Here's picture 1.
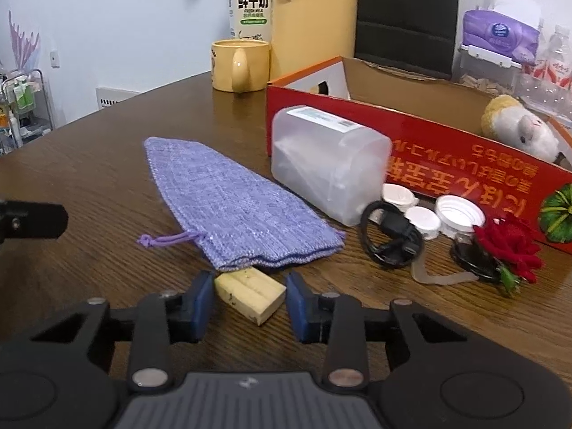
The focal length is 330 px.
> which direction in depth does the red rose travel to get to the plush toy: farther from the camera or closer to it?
Farther
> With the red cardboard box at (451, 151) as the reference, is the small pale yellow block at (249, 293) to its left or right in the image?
Left
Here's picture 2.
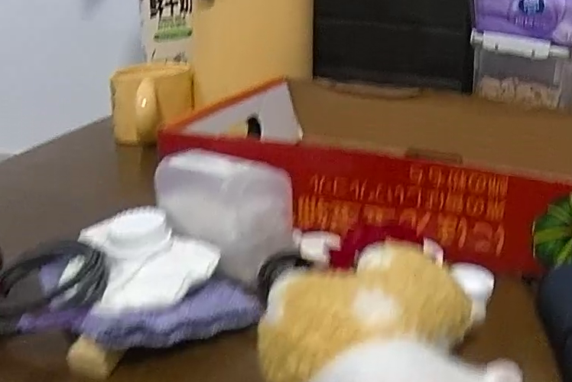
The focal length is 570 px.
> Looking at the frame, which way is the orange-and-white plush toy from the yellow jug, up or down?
Down
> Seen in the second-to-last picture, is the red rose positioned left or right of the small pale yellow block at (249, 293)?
Right
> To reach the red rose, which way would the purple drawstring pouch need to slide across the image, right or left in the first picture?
Right
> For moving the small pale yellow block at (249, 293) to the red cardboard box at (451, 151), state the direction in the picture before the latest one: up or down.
Up
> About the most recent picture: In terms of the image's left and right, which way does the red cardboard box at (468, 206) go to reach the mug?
Left
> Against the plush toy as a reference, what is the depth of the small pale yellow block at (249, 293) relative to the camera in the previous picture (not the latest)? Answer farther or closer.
Closer
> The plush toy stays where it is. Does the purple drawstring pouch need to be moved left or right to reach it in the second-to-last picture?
Right
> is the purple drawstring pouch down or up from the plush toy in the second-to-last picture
Down
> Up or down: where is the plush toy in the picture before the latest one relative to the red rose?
Up
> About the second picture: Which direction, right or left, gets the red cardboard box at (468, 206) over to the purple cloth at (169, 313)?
Left
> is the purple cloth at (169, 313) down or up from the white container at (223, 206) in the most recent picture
Down
